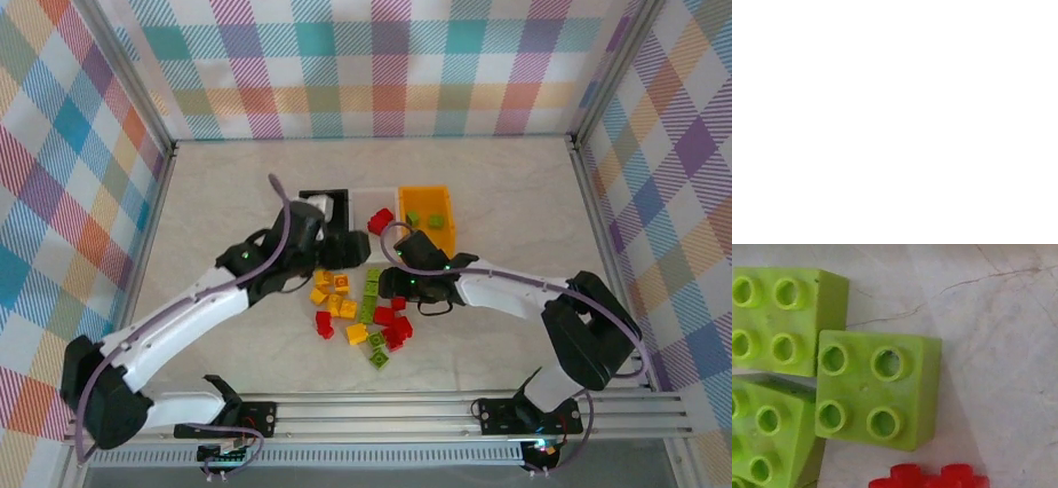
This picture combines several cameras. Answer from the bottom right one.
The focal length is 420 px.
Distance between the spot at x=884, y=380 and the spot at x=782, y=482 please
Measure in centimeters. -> 4.9 cm.
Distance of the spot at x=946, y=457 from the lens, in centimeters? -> 13.0 cm.
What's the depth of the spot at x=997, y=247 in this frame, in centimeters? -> 12.3 cm.
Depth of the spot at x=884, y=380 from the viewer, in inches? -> 4.4 in.
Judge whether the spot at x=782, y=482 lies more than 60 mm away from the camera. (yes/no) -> Yes.
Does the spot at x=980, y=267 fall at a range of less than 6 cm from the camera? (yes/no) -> No.
